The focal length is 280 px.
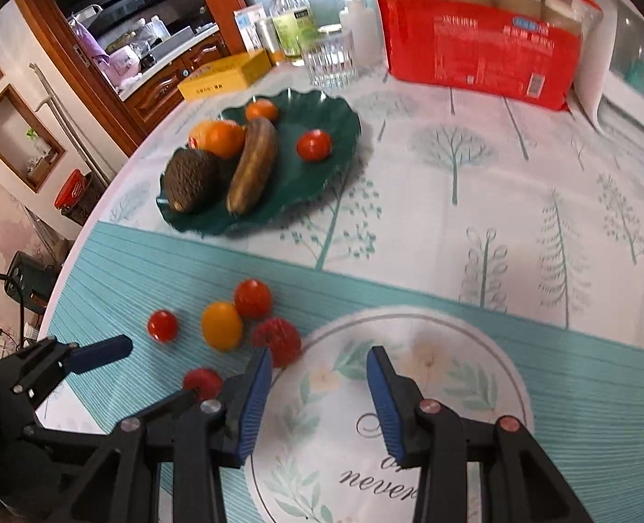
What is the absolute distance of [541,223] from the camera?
0.193m

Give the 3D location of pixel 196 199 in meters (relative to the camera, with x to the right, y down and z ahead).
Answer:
(-0.123, -0.063, 0.250)

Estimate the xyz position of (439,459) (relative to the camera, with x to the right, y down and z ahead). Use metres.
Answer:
(0.029, 0.048, 0.052)

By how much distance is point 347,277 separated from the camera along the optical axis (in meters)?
0.209

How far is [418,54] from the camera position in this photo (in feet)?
0.926

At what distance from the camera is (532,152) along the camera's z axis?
0.765 ft

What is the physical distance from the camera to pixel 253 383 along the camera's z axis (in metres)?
0.089

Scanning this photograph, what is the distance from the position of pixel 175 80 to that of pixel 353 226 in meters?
1.520

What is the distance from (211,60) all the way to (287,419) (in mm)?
1850

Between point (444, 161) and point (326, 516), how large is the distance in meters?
0.317

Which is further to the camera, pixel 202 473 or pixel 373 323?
pixel 373 323

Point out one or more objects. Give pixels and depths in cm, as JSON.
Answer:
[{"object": "dark red fruit", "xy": [278, 341], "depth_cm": 17.1}]

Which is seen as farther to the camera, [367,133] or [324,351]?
[367,133]

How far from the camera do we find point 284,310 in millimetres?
207

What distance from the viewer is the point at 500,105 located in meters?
0.283

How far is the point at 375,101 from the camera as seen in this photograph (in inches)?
12.62

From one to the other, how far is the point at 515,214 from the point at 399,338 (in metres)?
0.156
